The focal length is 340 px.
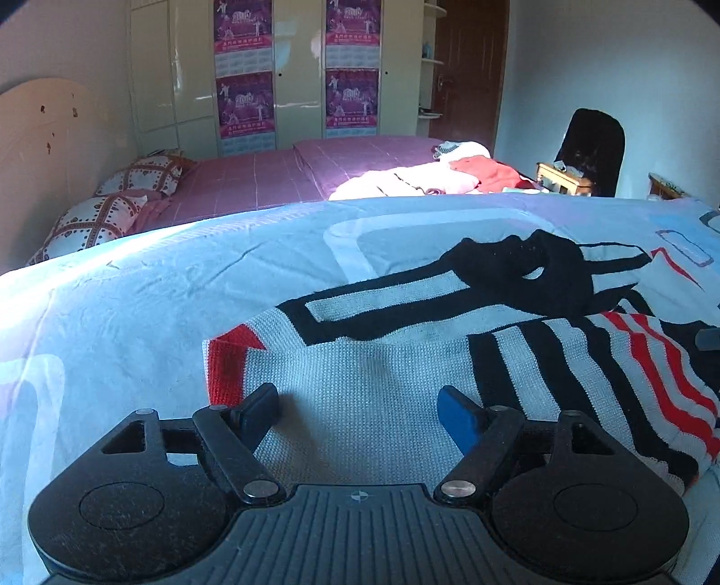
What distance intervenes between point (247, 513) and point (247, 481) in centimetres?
1.0

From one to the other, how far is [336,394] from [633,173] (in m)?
2.75

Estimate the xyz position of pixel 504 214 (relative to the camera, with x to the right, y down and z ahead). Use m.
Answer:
(0.157, -0.107, 0.332)

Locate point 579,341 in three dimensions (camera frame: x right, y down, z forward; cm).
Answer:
(12.9, 1.7, 16.7)

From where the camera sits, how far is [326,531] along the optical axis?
0.168 ft

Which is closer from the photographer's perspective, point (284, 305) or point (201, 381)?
point (201, 381)

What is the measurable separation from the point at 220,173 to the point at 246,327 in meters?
1.47

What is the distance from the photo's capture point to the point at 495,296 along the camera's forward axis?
0.716ft

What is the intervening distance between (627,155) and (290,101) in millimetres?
2484

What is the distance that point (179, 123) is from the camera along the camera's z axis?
1.72 meters

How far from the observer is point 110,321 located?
19.0 cm

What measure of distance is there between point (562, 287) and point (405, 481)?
0.20 m

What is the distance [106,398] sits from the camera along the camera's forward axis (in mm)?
143

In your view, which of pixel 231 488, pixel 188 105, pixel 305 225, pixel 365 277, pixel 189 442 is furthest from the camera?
pixel 188 105

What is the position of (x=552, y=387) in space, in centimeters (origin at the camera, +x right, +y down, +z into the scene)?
(9.8, 3.8, 14.9)

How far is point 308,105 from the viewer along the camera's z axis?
195.8 centimetres

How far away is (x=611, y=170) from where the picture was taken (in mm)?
1805

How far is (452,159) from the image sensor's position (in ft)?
4.25

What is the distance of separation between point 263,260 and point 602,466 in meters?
0.24

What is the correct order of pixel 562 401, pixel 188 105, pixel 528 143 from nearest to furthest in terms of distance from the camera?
1. pixel 562 401
2. pixel 188 105
3. pixel 528 143

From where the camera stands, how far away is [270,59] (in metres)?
1.66

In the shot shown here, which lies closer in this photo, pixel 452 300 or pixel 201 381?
pixel 201 381

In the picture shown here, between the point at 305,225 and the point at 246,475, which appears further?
the point at 305,225
